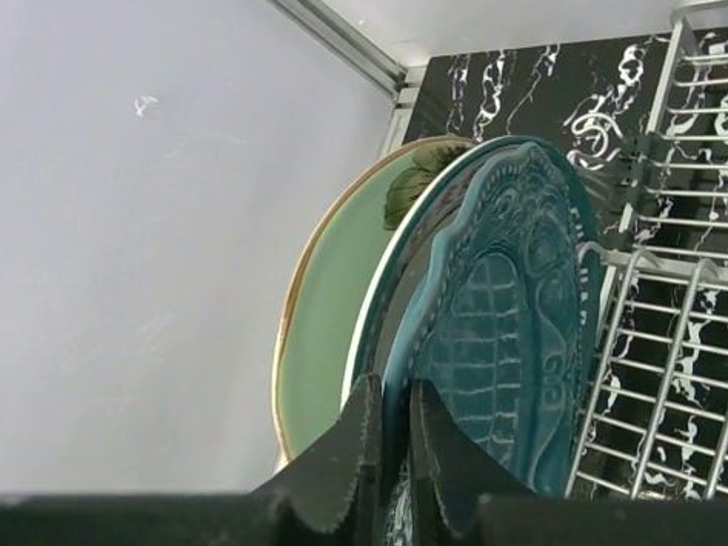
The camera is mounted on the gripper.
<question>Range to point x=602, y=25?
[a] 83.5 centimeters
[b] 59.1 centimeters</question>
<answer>b</answer>
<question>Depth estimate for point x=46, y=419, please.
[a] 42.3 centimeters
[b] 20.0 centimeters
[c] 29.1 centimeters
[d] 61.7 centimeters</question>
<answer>d</answer>
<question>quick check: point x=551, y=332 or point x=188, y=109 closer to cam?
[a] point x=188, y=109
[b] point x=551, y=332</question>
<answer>b</answer>
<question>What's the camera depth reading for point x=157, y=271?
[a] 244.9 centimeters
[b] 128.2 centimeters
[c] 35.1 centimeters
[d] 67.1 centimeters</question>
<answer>d</answer>
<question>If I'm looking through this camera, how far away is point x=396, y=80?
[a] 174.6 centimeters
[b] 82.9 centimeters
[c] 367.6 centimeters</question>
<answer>b</answer>
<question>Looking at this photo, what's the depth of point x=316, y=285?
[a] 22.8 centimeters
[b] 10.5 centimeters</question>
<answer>a</answer>
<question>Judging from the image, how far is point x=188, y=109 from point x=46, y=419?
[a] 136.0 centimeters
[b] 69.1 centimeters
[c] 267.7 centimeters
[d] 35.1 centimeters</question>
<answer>d</answer>
